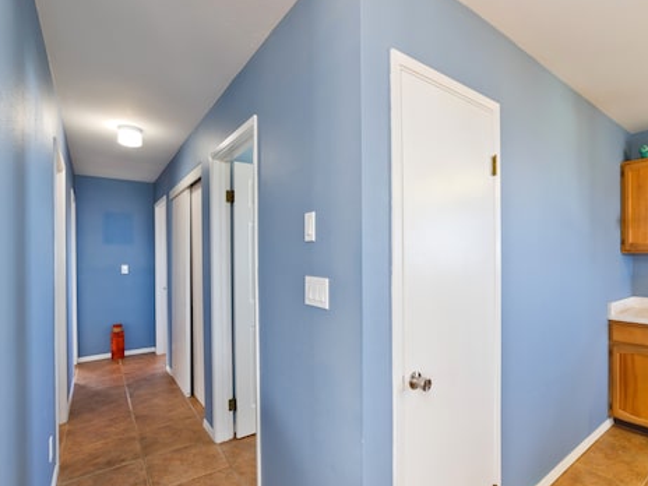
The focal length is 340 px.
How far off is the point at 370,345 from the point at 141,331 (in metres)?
5.31

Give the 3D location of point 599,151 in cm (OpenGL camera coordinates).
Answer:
(218, 72, -245)

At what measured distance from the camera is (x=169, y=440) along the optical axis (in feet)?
9.12

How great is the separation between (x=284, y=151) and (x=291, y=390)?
1.15m

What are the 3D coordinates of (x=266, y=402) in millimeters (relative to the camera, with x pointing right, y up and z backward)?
(-298, -877, -1873)

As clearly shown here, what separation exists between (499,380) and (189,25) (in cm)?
237

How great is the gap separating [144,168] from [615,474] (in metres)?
5.65

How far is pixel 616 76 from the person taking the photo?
2.04m

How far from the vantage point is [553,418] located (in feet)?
6.18

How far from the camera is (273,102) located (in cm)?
183

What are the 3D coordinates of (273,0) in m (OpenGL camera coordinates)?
(-0.21, 1.09, -1.65)

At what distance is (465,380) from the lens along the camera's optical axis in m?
1.45

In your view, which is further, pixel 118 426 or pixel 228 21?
pixel 118 426

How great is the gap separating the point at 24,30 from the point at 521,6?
6.87 feet

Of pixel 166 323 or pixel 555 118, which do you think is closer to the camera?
pixel 555 118

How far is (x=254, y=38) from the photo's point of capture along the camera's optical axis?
194 centimetres

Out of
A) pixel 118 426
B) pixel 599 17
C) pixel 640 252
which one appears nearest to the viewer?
pixel 599 17

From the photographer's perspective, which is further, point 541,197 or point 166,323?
point 166,323

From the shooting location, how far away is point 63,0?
1797 millimetres

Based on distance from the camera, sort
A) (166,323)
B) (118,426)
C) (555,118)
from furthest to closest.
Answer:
(166,323)
(118,426)
(555,118)

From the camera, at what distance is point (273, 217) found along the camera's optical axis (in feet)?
5.99

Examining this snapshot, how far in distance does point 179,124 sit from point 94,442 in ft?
8.69

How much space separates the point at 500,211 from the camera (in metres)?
1.63
